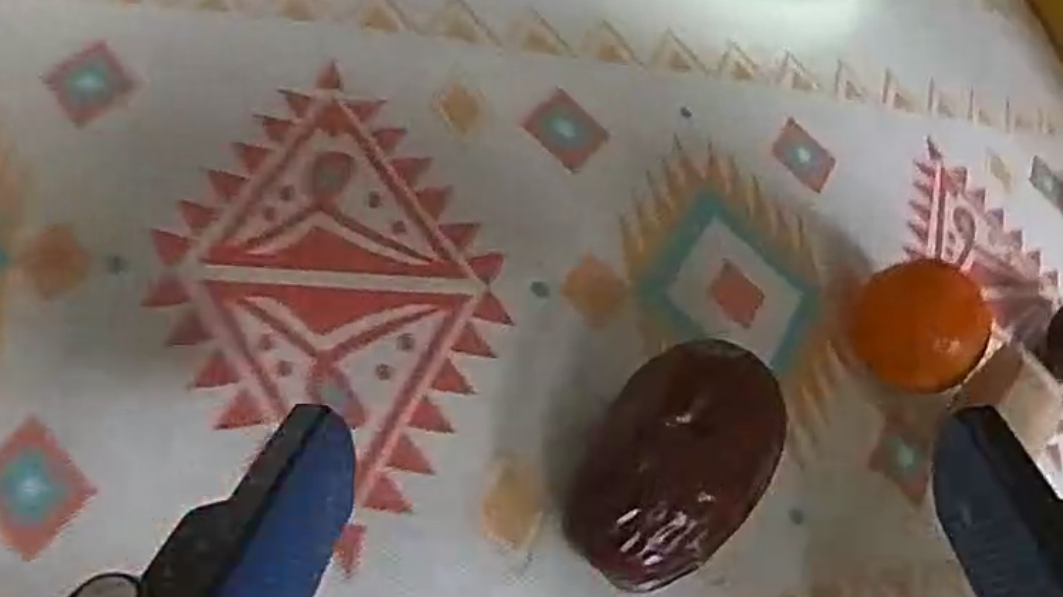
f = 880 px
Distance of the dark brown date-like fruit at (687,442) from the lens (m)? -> The dark brown date-like fruit at (687,442) has a depth from the camera of 0.143 m.
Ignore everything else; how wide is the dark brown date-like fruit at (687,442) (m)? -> The dark brown date-like fruit at (687,442) measures 0.031 m across.
